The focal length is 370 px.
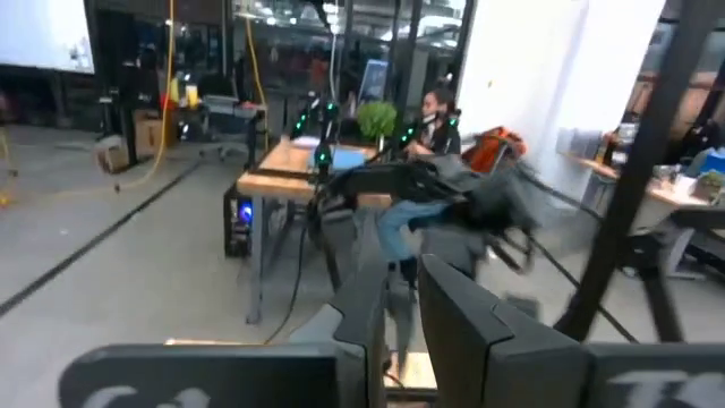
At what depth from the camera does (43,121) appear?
448.2 centimetres

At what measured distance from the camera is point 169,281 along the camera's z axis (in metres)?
2.25

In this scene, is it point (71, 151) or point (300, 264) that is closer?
point (300, 264)

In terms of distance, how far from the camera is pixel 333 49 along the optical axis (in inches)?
176.56

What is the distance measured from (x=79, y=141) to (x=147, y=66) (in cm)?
177.5

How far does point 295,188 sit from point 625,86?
4.08 metres

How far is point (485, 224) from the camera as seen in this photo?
1.359 ft

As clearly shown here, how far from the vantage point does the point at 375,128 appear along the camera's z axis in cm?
190.7

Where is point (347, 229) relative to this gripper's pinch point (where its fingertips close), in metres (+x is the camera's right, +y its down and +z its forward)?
(-0.041, 0.016, 0.505)

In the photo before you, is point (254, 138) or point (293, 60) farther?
point (293, 60)

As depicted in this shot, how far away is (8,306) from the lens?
188.5 cm

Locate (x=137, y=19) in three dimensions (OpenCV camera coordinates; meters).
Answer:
(-2.490, -2.057, 3.958)

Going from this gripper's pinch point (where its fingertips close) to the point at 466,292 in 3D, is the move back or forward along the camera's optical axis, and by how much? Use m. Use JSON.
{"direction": "back", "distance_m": 0.031}

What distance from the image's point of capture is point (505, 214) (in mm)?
388

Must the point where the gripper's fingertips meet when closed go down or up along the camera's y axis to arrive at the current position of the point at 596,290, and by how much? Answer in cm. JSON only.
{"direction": "down", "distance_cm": 11.9}

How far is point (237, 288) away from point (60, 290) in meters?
0.95

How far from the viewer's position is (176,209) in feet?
10.44

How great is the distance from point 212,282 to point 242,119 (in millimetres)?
2122

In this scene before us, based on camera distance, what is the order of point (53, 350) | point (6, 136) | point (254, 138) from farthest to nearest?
point (6, 136), point (254, 138), point (53, 350)

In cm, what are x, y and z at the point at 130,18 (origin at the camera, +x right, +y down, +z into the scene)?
(-255.5, -206.2, 394.3)

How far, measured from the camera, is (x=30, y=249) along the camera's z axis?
2388 mm

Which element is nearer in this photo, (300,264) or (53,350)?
(53,350)

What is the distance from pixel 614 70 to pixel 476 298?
5003 millimetres

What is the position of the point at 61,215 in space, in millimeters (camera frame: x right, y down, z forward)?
(-2387, 58, 2847)

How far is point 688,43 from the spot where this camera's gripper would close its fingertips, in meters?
0.57

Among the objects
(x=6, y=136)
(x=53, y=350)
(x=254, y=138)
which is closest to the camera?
(x=53, y=350)

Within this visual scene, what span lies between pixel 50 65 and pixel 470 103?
486.4 cm
